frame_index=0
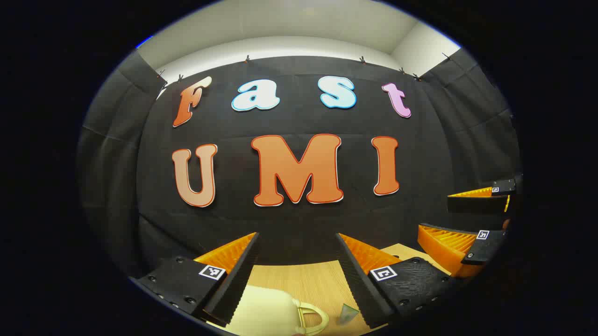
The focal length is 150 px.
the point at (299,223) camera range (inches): 23.5
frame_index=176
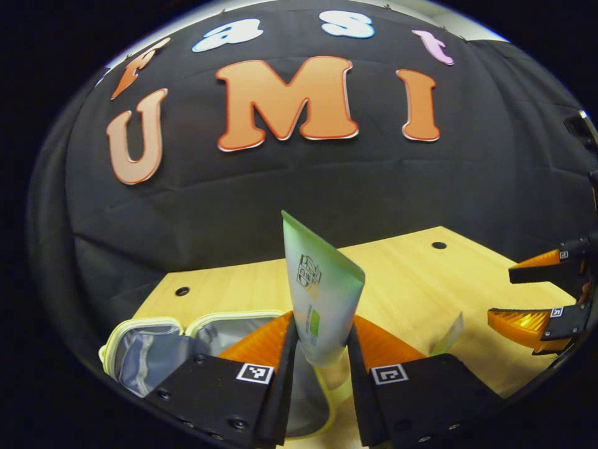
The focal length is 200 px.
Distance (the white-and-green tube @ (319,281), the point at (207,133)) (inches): 21.7
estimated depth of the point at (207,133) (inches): 17.9
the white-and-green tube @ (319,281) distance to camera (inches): 3.4
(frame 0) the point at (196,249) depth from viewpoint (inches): 21.9
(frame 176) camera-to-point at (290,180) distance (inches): 21.5
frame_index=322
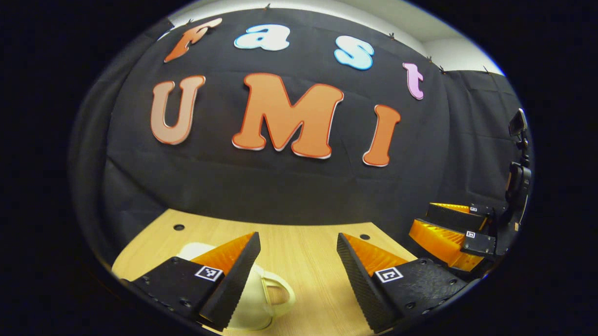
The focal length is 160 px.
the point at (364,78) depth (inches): 20.6
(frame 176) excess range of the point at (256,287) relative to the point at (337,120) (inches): 3.2
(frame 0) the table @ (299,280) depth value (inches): 21.5
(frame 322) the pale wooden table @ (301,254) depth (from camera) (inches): 20.8
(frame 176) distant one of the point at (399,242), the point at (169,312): point at (399,242)
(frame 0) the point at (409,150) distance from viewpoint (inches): 24.8
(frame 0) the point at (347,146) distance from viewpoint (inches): 24.1
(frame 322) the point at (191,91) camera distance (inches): 17.0
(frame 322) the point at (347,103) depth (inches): 21.7
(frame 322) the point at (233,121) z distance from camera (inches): 20.0
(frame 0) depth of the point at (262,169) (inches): 23.0
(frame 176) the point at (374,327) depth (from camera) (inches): 4.2
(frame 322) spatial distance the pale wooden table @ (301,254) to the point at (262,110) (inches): 24.9
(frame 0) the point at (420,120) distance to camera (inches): 25.6
